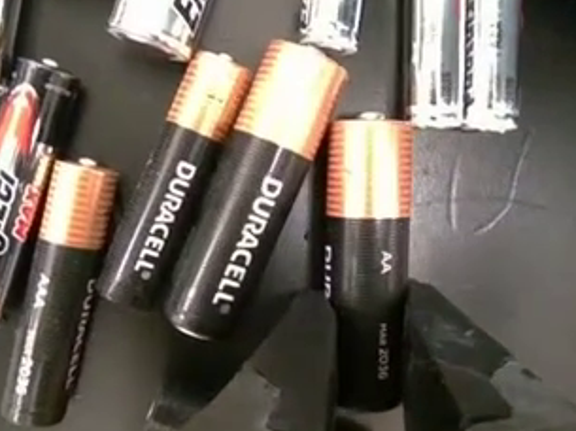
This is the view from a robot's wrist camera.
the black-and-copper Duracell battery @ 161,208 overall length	4.2 centimeters
